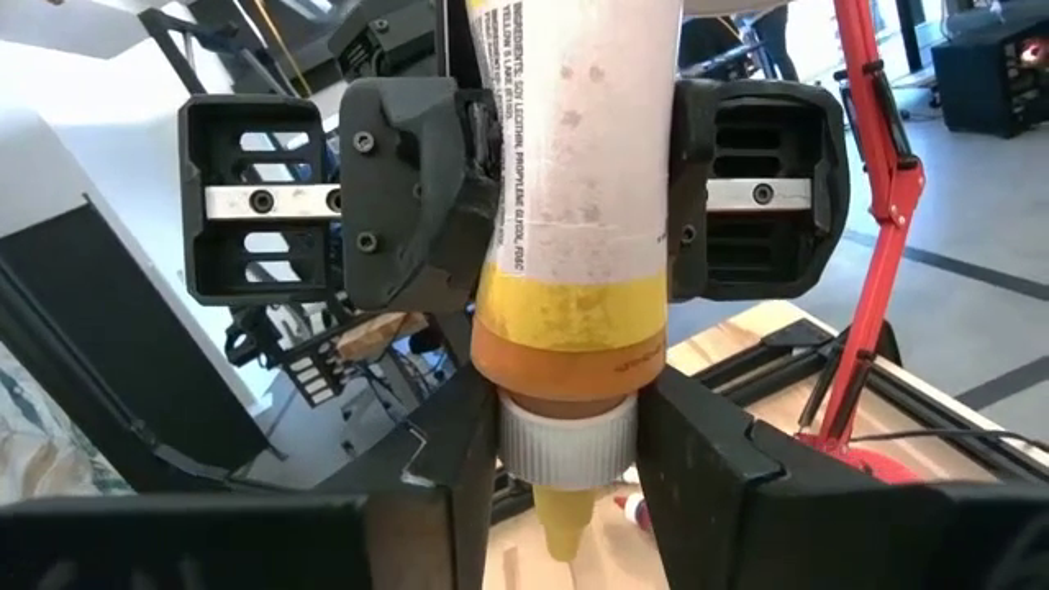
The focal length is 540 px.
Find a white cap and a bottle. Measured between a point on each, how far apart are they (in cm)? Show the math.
White cap: at (563, 453), depth ≈ 9.0 cm
Bottle: at (569, 318), depth ≈ 8.0 cm
Difference across the image ≈ 2.3 cm
Depth difference = 9.0 − 8.0 = 1.0 cm
Total distance = √(difference across the image² + depth difference²) = √(2.3² + 1.0²) = 2.5 cm
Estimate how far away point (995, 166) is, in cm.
253.4
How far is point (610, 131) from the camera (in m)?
0.07
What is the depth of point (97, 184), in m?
2.62
